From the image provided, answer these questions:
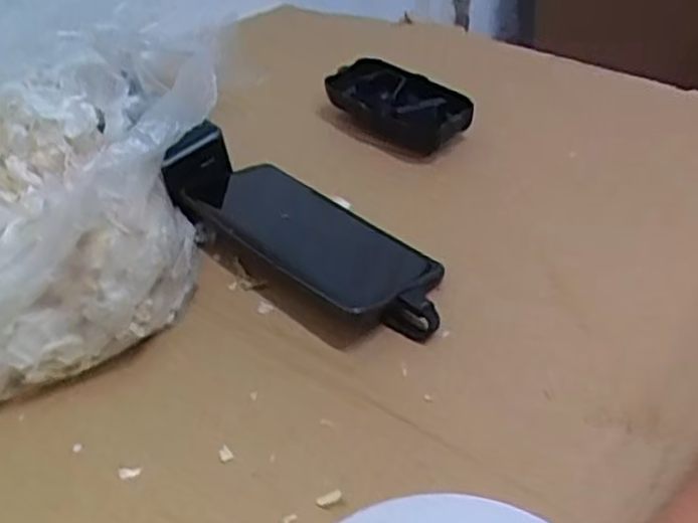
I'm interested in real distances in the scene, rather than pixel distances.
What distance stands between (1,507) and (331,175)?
30.0cm

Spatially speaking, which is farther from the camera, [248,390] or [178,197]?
[178,197]

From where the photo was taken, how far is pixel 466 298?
404mm

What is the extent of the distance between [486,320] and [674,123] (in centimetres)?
20.3

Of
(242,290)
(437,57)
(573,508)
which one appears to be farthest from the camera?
(437,57)

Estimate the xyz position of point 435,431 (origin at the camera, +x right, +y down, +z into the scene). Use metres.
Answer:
(0.041, 0.081, 0.349)

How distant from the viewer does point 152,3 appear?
622 millimetres

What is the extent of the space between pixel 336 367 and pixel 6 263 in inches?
6.91

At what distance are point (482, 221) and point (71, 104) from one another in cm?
26.2

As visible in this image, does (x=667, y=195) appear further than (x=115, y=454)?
Yes

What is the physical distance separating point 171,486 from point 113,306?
0.098 metres

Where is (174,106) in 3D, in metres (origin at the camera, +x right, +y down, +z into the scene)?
(-0.098, -0.087, 0.411)

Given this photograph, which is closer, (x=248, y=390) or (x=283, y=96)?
(x=248, y=390)

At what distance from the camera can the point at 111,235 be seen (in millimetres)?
370

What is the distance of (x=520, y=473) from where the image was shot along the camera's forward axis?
0.330 meters

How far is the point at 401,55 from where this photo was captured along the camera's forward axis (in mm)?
660

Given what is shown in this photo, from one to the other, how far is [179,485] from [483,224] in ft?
0.738

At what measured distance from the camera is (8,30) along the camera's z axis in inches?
20.68

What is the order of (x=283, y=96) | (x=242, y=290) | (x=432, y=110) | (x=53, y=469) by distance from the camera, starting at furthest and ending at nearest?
(x=283, y=96)
(x=432, y=110)
(x=242, y=290)
(x=53, y=469)

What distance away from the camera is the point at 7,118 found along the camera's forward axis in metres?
0.437

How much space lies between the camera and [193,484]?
342mm

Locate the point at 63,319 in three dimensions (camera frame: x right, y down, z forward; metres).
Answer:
(-0.147, 0.030, 0.378)

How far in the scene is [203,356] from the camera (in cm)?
39.3
